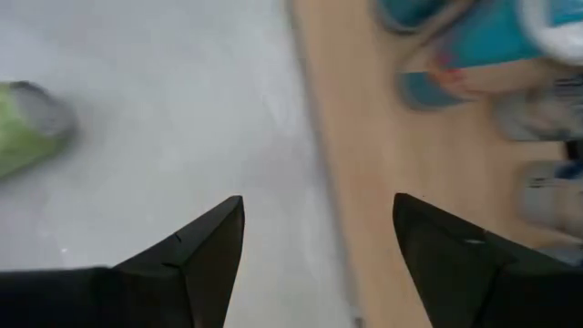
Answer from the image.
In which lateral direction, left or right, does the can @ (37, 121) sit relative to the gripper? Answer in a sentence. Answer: The can @ (37, 121) is positioned to the gripper's left.
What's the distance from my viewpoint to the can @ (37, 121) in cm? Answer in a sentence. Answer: The distance between the camera and the can @ (37, 121) comes out to 23.6 cm.
